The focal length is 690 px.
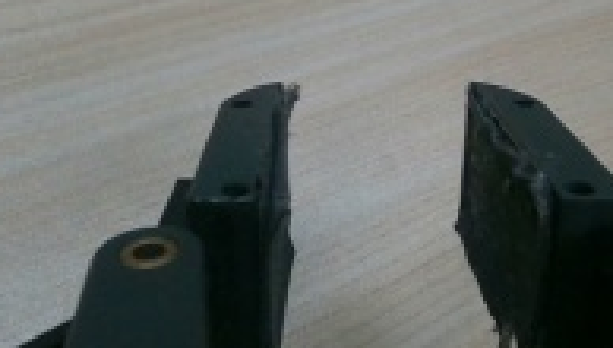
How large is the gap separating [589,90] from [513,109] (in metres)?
0.095

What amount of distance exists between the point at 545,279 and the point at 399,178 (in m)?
0.068

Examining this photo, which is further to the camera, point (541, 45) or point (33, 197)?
point (541, 45)

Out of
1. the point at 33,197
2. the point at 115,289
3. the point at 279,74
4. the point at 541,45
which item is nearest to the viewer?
the point at 115,289

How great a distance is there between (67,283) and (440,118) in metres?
0.085

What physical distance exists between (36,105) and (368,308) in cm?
7.1

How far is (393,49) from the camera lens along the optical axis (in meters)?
0.160

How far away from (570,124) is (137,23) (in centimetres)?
10.4

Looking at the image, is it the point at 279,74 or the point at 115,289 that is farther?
the point at 279,74

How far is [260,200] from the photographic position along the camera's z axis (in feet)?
0.247

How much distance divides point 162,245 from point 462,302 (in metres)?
0.078

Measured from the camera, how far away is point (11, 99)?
0.125 meters

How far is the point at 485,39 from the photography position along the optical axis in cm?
17.1

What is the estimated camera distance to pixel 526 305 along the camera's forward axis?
0.264 ft

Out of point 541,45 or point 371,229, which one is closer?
point 371,229

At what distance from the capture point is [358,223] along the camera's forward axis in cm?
13.4

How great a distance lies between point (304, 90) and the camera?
0.479 ft

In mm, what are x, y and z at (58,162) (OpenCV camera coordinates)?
(-44, -2, 122)

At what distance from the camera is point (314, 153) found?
139 millimetres

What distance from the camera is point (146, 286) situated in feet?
0.214

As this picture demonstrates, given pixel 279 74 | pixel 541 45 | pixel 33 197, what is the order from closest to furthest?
1. pixel 33 197
2. pixel 279 74
3. pixel 541 45

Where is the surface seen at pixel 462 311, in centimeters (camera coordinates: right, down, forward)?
(2.9, 2.5, 13.2)

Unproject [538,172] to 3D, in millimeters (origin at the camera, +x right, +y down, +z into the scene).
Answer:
(26, 0, 76)
